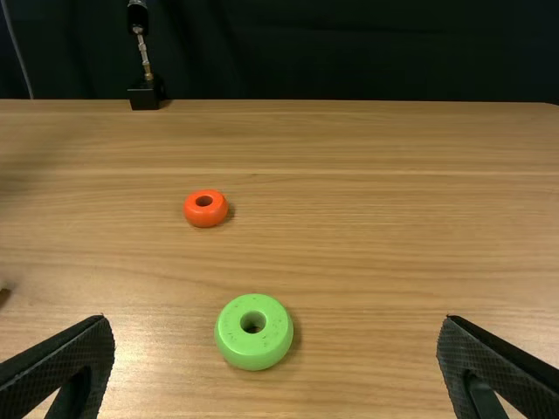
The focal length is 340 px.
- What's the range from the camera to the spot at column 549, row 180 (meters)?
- 0.393 m
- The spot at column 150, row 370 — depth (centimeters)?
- 22.2 cm
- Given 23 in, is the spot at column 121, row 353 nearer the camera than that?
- Yes
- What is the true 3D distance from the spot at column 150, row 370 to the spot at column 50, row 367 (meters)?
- 0.172 m
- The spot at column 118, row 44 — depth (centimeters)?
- 64.1 cm
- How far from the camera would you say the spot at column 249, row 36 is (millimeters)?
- 636 mm
